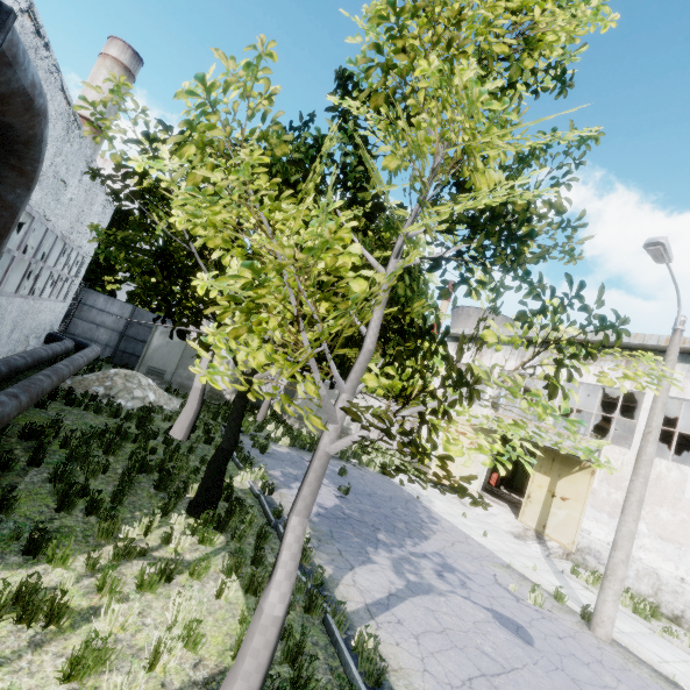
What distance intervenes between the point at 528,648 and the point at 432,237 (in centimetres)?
881

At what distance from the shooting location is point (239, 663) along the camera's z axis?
4043mm

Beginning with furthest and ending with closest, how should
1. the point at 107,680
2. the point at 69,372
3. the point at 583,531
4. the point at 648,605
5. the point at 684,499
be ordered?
1. the point at 583,531
2. the point at 684,499
3. the point at 648,605
4. the point at 69,372
5. the point at 107,680

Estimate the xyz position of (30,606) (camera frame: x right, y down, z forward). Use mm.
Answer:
(-3733, 3099, 4505)

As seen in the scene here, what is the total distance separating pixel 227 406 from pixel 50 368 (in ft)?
35.1

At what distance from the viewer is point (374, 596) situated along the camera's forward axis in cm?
764

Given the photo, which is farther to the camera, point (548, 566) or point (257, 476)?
point (548, 566)

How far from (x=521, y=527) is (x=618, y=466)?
5263 mm

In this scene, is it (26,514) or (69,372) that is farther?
(69,372)

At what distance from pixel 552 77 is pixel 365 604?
9.39 metres

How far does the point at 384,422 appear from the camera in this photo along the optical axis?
347 cm

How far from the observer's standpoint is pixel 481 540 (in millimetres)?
14581

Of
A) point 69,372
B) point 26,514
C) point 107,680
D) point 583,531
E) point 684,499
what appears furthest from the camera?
point 583,531

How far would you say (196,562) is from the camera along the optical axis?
6105 millimetres

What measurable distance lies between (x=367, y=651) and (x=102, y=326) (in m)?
22.8

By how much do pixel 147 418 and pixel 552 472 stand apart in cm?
1830

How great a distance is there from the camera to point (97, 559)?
5708 millimetres

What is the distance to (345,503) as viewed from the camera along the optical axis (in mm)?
12822

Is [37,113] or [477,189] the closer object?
[37,113]

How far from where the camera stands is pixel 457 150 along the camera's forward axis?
4052 millimetres

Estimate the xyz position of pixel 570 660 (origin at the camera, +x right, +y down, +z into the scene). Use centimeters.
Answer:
(478, 666, 809)

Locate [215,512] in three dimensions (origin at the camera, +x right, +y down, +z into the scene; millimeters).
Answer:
(-2698, 3480, 7866)

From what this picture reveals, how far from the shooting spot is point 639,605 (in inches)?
500
